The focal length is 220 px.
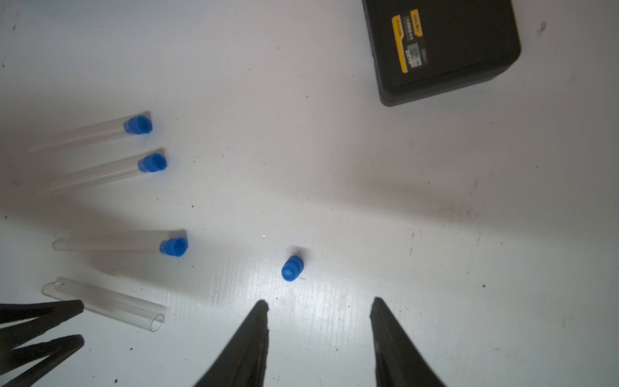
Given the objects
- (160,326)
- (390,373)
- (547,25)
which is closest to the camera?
(390,373)

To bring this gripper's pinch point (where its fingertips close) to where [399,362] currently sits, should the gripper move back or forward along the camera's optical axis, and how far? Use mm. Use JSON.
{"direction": "back", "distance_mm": 32}

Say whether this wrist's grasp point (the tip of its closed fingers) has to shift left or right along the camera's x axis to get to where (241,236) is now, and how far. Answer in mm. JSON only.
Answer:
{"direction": "left", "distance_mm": 70}

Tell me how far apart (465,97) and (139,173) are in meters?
0.309

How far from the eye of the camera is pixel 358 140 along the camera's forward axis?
18.6 centimetres

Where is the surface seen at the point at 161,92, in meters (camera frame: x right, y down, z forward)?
(-0.156, -0.092, 0.220)

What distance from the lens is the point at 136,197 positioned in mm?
225

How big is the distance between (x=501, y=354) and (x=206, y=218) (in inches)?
10.61

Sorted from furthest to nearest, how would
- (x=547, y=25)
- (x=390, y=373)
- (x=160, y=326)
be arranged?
(x=160, y=326) → (x=547, y=25) → (x=390, y=373)

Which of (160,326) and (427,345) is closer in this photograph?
(427,345)

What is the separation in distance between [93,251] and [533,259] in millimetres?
411

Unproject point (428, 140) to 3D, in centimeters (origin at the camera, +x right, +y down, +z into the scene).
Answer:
(9.3, -3.7, 17.6)

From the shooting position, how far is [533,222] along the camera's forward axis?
163 millimetres

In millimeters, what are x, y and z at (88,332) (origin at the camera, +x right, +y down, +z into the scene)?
(-247, 146, 236)

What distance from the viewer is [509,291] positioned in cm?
16.6

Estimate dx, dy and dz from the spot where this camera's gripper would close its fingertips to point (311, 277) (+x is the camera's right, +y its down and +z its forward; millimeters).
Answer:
(-3, 22, 98)

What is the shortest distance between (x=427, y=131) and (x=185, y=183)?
227mm

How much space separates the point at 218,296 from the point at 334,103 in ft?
0.662

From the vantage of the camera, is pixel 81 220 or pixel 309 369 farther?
pixel 81 220

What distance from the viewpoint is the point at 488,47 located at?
0.478 feet

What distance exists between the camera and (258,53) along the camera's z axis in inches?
7.95

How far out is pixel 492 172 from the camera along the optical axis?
16.8 centimetres

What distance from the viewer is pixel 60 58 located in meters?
0.241

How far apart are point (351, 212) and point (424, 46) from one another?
4.97 inches

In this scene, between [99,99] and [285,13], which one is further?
[99,99]

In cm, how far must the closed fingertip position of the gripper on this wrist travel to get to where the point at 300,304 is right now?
11.1

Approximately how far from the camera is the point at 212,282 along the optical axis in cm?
21.1
